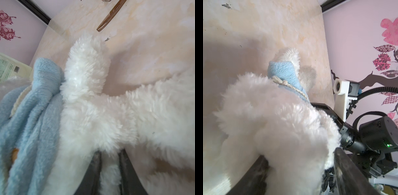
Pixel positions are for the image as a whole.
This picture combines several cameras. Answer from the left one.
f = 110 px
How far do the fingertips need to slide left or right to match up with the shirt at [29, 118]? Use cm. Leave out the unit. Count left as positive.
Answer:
7.5
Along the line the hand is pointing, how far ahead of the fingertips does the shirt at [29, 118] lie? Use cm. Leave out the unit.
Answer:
2.1
